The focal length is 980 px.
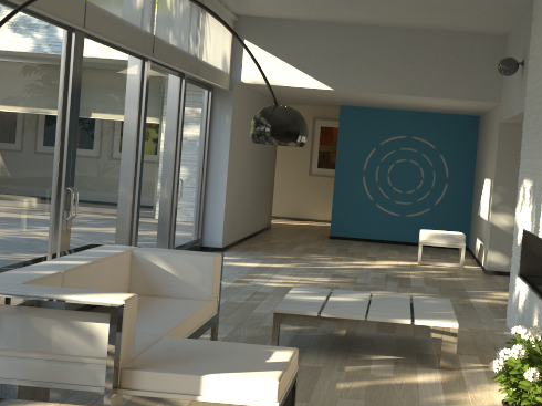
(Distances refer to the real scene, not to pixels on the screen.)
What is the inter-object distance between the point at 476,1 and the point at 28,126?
17.4 ft

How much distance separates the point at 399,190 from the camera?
15891 millimetres

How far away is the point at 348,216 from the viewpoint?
16025mm

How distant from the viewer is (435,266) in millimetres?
12961

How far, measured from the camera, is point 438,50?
12338 mm

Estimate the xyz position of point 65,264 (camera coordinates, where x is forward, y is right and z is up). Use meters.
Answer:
(5.32, -1.07, -0.33)

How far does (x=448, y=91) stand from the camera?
1235 cm

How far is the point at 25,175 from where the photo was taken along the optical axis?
21.0ft

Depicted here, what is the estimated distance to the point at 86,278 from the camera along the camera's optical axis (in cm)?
544

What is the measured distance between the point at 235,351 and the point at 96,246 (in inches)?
79.0

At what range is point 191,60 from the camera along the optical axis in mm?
10454

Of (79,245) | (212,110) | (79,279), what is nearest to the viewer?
(79,279)

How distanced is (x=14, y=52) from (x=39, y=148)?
30.0 inches

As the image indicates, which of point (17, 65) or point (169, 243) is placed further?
point (169, 243)

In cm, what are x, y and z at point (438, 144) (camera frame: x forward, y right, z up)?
(1577, 272, 95)

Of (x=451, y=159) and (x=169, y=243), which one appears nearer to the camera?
(x=169, y=243)

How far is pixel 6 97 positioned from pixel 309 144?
14113mm

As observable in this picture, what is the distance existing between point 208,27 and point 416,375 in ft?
19.9

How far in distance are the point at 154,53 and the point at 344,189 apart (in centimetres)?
751

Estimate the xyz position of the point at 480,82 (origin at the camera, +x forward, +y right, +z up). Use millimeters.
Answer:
(12284, 2667, 1537)

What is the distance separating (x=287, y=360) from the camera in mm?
4609

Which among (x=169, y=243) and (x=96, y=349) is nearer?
(x=96, y=349)

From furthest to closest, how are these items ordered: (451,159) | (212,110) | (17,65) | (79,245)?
(451,159) → (212,110) → (79,245) → (17,65)
